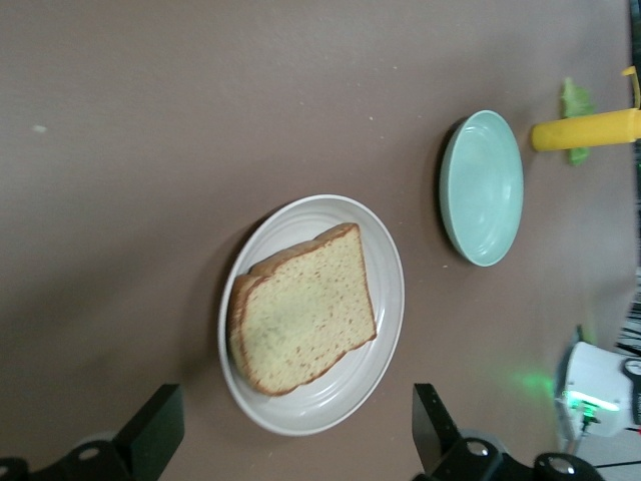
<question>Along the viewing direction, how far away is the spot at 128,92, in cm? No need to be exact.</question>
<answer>24 centimetres</answer>
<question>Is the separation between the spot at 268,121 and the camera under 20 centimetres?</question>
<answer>No</answer>
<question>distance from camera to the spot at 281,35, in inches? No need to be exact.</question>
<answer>12 inches</answer>
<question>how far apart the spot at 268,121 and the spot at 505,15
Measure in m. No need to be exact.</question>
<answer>0.47 metres</answer>
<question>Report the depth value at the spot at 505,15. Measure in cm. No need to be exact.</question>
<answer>57 centimetres</answer>
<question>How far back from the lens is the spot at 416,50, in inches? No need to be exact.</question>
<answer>17 inches</answer>
